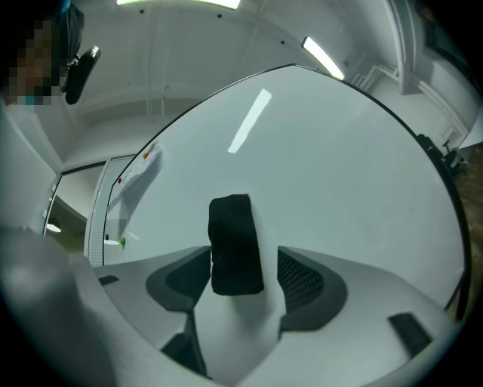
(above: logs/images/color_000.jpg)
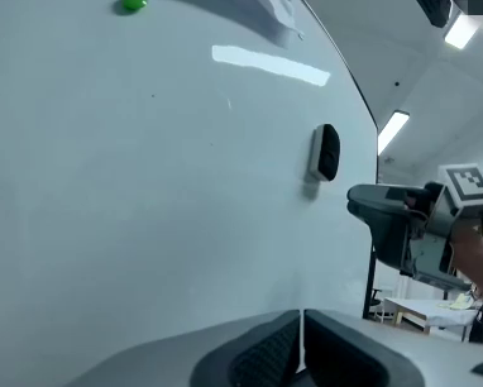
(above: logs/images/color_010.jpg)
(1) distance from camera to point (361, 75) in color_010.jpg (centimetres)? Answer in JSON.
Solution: {"result_cm": 205.1}
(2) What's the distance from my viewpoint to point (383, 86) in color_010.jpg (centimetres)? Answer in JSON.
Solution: {"result_cm": 201.0}
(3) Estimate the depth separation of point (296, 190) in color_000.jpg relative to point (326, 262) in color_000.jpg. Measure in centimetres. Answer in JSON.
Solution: {"result_cm": 8.7}
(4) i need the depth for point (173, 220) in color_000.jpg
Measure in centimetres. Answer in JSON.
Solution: {"result_cm": 18.8}
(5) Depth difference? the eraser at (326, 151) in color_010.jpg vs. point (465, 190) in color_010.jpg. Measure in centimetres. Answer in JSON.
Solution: {"result_cm": 20.4}
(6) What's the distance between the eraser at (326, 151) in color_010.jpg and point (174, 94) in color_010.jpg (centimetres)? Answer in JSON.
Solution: {"result_cm": 26.5}
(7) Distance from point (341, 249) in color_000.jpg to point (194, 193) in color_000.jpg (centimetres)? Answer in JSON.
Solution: {"result_cm": 22.5}
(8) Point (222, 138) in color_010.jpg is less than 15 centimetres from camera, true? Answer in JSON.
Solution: {"result": false}
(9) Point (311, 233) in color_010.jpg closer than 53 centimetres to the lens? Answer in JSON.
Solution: {"result": true}
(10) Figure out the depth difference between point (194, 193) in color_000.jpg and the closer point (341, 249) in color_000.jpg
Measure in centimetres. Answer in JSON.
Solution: {"result_cm": 9.9}
